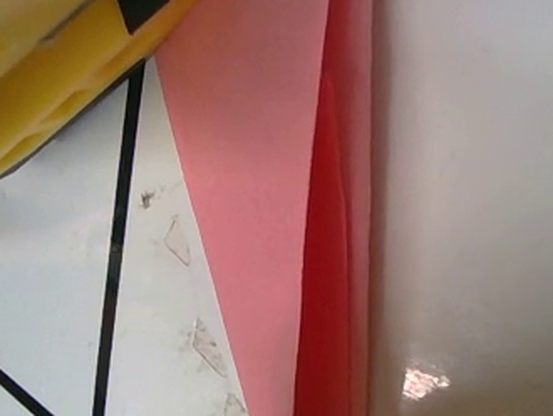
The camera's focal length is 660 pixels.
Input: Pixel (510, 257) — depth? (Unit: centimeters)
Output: From the viewpoint of this photo, pixel (510, 257) is 7.2 centimeters away.
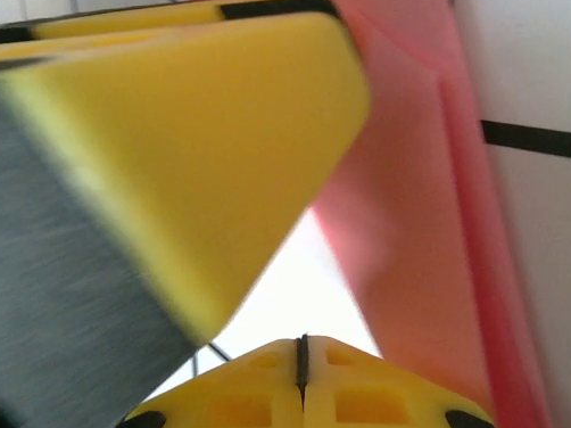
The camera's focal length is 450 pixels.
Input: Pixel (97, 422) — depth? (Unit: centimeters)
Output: From the viewpoint of this photo, pixel (97, 422) is 4.9 centimeters away.
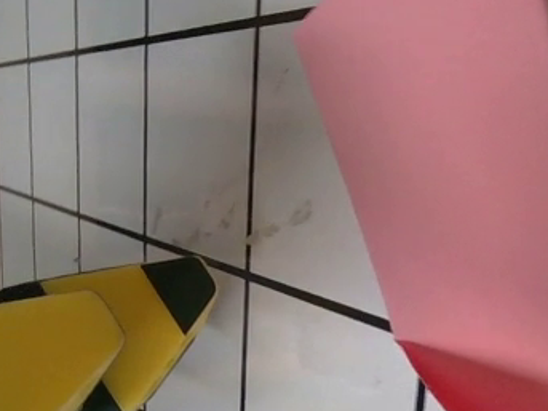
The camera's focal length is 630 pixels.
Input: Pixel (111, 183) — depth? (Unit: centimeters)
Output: From the viewpoint of this photo, pixel (111, 183) is 38.2 centimeters away.
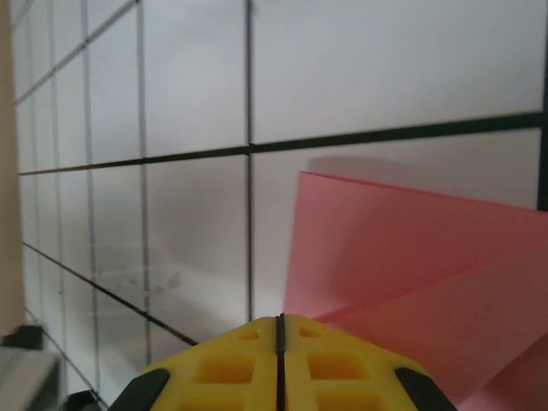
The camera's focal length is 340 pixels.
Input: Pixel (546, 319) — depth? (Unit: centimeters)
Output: From the viewpoint of this photo, pixel (546, 319) is 7.4 centimeters away.
